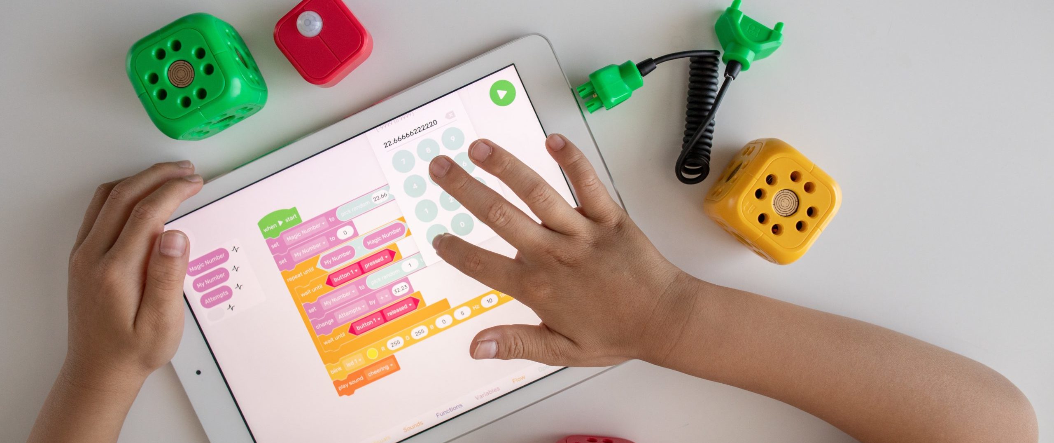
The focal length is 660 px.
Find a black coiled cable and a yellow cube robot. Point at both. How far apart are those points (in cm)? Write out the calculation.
Black coiled cable: at (698, 108), depth ≈ 33.9 cm
Yellow cube robot: at (773, 200), depth ≈ 32.5 cm
Gap in the image plane ≈ 5.8 cm
Depth gap = 33.9 − 32.5 = 1.4 cm
Total distance = √(gap in the image plane² + depth gap²) = √(5.8² + 1.4²) = 6.0 cm
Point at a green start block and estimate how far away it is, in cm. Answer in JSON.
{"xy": [196, 77], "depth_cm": 32.3}
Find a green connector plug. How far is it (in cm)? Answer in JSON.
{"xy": [610, 85], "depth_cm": 33.2}
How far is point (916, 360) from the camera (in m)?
0.32
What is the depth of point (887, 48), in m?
0.35
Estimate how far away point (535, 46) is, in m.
0.34
